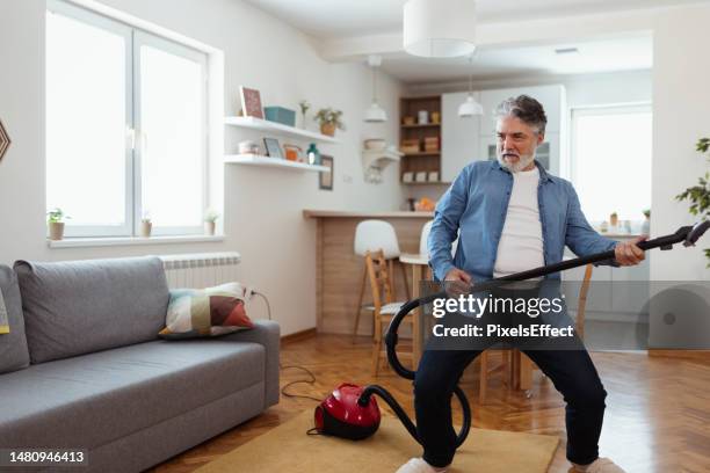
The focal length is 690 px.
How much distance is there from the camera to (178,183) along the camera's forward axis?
476 centimetres

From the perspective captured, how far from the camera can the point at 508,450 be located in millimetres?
3004

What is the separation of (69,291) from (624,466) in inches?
97.0

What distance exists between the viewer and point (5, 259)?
3.34 metres

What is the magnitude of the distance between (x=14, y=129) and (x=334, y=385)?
227 centimetres

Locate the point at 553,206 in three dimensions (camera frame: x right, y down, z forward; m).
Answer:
(0.69, -0.10, 2.40)

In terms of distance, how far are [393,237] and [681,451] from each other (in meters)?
3.04

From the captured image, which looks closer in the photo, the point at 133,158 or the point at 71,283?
the point at 71,283

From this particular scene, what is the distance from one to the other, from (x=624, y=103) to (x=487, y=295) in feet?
20.4

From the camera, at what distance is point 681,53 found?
521 cm

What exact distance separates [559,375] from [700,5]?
4072 mm

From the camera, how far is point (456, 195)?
2.50 metres

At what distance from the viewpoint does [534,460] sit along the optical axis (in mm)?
2865

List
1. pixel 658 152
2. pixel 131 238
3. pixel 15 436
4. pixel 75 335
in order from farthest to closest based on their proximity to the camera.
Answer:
pixel 658 152 > pixel 131 238 > pixel 75 335 > pixel 15 436

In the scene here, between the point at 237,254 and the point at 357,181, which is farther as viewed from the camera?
the point at 357,181

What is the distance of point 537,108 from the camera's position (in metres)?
2.37

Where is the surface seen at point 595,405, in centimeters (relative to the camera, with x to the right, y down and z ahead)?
(80, 56, 229)

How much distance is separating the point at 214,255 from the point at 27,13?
5.99ft

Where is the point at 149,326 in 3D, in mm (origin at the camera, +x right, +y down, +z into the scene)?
(-1015, 443, 3393)

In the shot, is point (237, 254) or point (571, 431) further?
point (237, 254)

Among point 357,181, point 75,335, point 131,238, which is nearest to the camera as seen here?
point 75,335

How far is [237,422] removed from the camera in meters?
3.27

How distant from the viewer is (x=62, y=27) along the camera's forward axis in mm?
3818
